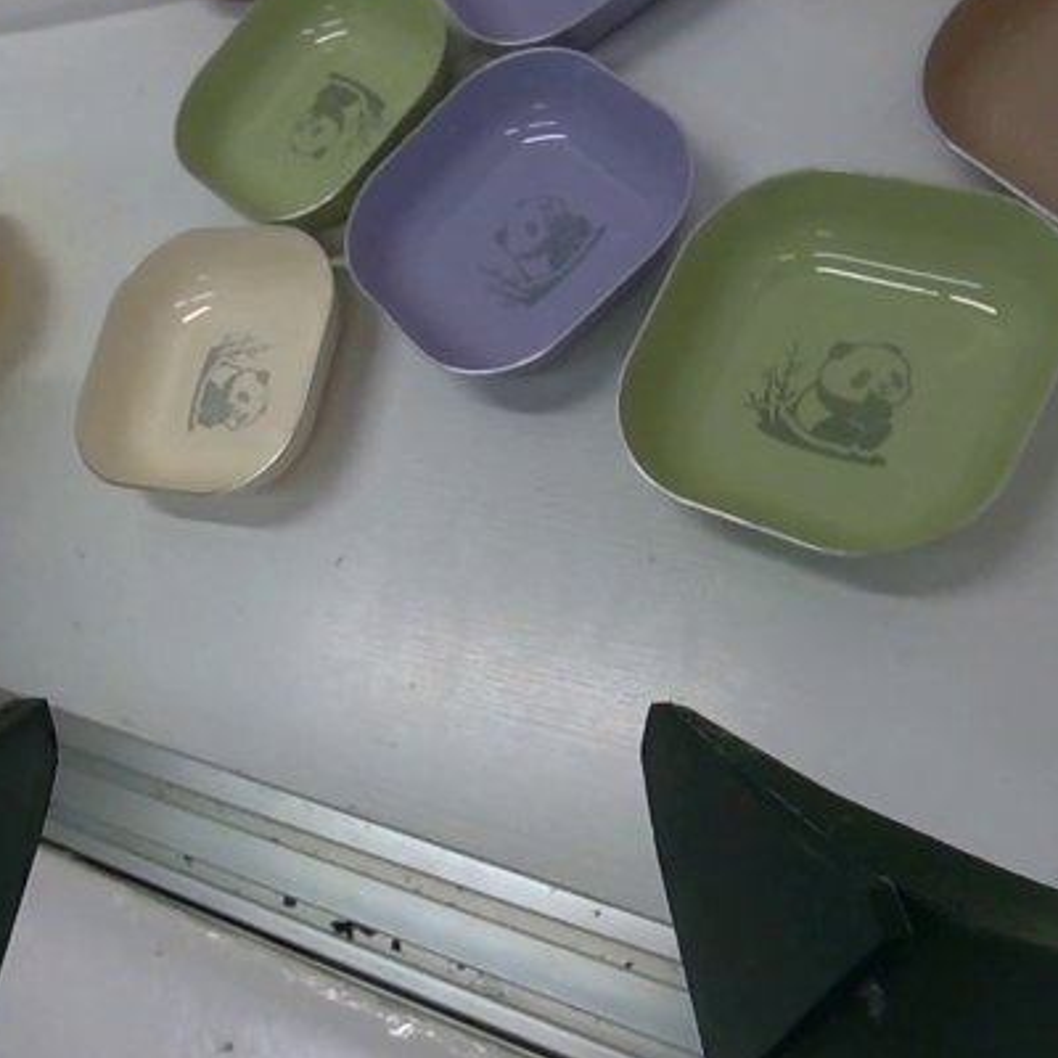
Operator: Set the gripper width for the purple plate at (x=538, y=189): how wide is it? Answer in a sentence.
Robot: Width-wise, the purple plate at (x=538, y=189) comes in at 0.143 m.
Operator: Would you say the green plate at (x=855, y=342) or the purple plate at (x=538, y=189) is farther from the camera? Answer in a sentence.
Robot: From the camera's viewpoint, the farther of the green plate at (x=855, y=342) and the purple plate at (x=538, y=189) is the purple plate.
